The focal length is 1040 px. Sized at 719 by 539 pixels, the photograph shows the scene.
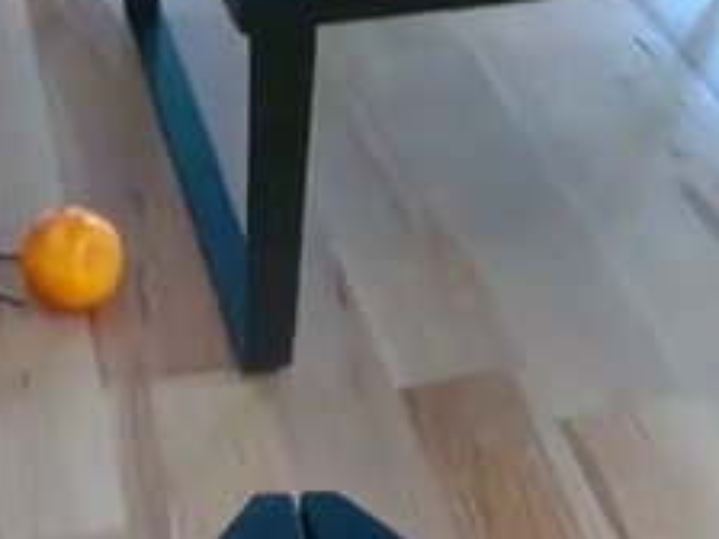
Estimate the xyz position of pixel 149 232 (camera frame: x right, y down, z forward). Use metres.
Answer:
(-0.074, -0.013, 0.359)

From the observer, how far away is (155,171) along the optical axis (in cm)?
38.2

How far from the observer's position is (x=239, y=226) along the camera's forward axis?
362 mm

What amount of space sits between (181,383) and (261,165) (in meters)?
0.087

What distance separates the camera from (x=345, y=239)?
1.206 ft

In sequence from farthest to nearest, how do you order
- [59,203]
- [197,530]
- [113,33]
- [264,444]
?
[113,33], [59,203], [264,444], [197,530]

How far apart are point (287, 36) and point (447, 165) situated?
6.91 inches

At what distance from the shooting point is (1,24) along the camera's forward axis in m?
0.439

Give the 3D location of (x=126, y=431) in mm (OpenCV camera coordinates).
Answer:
(-69, 48, 299)

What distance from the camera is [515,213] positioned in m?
0.387

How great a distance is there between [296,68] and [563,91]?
224mm

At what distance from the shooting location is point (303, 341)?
13.10 inches

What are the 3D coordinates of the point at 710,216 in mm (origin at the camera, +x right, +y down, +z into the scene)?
(124, -18, 398)

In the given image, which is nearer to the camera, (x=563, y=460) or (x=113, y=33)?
(x=563, y=460)

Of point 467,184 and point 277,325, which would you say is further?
point 467,184

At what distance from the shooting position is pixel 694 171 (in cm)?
41.7

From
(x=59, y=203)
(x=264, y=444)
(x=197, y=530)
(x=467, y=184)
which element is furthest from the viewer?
(x=467, y=184)

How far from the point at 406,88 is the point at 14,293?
184mm

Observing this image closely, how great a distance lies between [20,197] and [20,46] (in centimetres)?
9.4

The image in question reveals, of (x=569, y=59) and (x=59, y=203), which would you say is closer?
(x=59, y=203)

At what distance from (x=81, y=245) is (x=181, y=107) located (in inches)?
4.22

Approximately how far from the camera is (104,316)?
0.329 meters

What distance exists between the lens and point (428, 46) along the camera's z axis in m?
0.456
